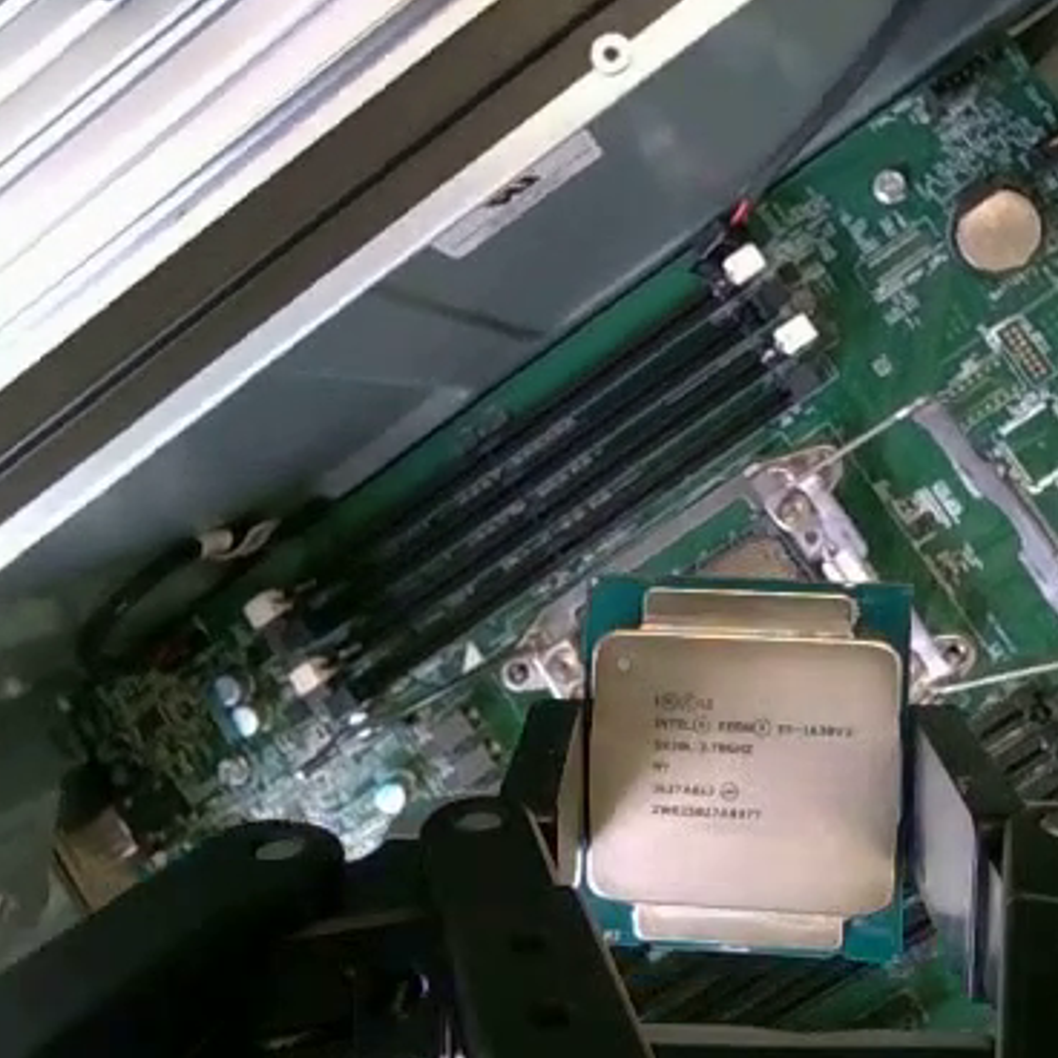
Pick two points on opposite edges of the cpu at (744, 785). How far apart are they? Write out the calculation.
Physical size ≈ 4.4 cm
Opposite edges: (740, 946), (750, 587)
Size in pixels = √((750 − 740)² + (946 − 587)²) = 359 px
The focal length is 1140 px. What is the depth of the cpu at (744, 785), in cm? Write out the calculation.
Depth = focal length × physical size ÷ size in pixels = 1140 × 4.4 ÷ 359 = 14.0 cm
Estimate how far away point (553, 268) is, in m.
0.234
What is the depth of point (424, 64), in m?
0.135
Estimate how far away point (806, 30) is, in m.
0.194
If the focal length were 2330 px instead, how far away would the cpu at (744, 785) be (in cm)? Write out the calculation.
Depth = focal length × physical size ÷ size in pixels = 2330 × 4.4 ÷ 359 = 28.6 cm
